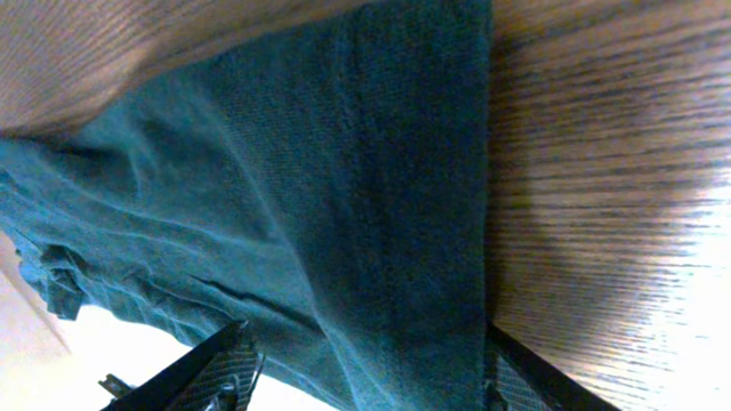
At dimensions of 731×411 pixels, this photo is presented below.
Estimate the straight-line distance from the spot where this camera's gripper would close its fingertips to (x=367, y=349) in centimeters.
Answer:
0.3

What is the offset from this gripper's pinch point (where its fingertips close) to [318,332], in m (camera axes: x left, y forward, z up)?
(0.016, 0.041, -0.012)

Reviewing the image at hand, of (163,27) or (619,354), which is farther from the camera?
(163,27)

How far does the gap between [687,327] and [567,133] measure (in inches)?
1.67

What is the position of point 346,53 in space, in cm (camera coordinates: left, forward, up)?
(0.3, 7.0, 2.9)

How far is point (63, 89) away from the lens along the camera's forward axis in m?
0.160

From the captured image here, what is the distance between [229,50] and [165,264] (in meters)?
0.137

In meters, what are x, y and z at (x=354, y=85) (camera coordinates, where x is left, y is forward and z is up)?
(0.001, 0.072, 0.023)

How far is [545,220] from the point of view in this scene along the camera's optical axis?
71 millimetres

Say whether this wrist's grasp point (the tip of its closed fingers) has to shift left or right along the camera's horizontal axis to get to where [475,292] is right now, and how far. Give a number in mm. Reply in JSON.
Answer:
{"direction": "right", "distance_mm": 25}

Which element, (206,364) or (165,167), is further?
(165,167)

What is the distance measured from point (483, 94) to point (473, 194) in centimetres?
2.0

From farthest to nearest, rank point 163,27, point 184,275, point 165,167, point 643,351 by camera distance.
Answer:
point 184,275 > point 165,167 > point 163,27 > point 643,351

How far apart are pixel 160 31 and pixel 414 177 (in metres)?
0.087

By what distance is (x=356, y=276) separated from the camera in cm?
8.9

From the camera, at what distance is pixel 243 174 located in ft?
0.361

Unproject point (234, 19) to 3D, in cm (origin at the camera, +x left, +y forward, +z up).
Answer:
(3.0, 8.7, 4.4)

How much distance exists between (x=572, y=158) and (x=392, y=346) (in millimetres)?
57

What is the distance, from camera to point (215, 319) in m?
0.182

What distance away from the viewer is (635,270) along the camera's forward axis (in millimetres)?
66

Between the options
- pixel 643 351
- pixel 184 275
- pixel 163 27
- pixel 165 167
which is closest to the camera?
pixel 643 351

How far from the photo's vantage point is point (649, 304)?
0.222ft

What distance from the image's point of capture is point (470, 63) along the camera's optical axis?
0.200ft

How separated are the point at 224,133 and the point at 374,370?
0.073 meters

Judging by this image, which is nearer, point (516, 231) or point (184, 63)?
point (516, 231)

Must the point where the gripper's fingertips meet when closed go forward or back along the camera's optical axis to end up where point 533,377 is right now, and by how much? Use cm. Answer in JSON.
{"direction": "back", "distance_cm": 2.9}

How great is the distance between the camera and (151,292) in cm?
21.2
